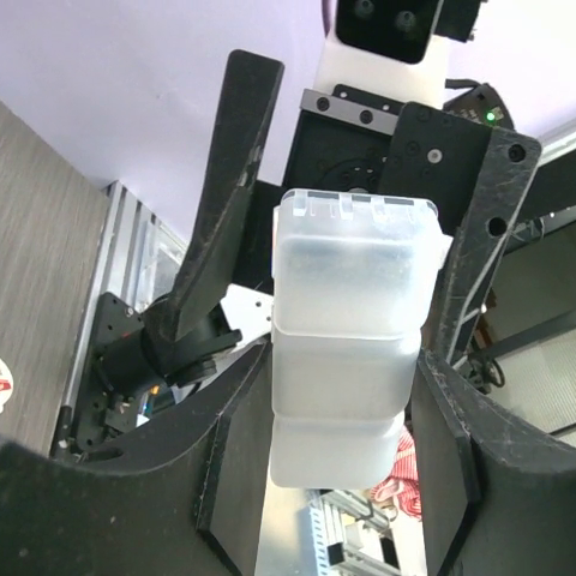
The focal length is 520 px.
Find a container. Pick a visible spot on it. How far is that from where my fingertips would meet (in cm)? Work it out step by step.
Where the fingertips would meet: pixel (337, 353), depth ≈ 14.9 cm
Container: pixel (361, 245), depth ≈ 11.2 cm
Ahead = object depth - fingertip depth = 11.2 - 14.9 = -3.7 cm
Right of the fingertips ≈ 0.6 cm
Down from the fingertips ≈ -2.8 cm
Total distance = sqrt(ahead^2 + right^2 + down^2) = sqrt((-3.7)^2 + 0.6^2 + (-2.8)^2) = 4.7 cm
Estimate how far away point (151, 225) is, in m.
0.77
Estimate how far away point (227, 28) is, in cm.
60.2
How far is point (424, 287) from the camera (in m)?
0.12
